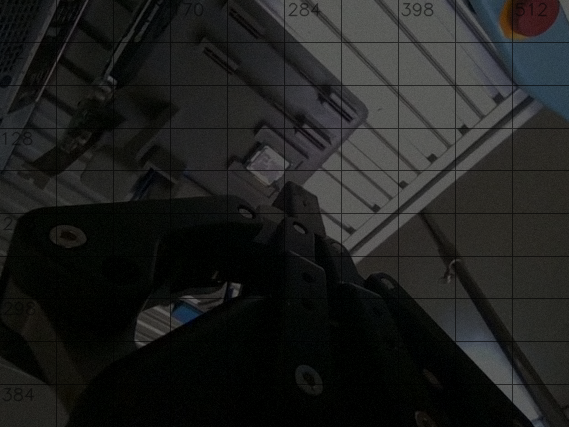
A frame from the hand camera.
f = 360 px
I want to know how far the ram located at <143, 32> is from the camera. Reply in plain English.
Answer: The ram located at <143, 32> is at a depth of 243 mm.
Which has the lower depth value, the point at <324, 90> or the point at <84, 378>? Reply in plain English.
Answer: In this photo, of the point at <324, 90> and the point at <84, 378>, the one closer to the camera is the point at <84, 378>.
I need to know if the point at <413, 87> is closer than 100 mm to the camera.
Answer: no
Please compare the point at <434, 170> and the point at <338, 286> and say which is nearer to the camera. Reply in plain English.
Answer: Looking at the point at <434, 170> and the point at <338, 286>, what sits nearer the lens is the point at <338, 286>.
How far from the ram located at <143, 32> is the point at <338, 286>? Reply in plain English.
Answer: As the crow flies, the point at <338, 286> to the ram located at <143, 32> is 230 mm.
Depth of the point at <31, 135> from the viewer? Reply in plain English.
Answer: From the lens, the point at <31, 135> is about 363 mm away.
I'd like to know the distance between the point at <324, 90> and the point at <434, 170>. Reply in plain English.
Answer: Taking depth into account, the point at <324, 90> and the point at <434, 170> are 150 mm apart.
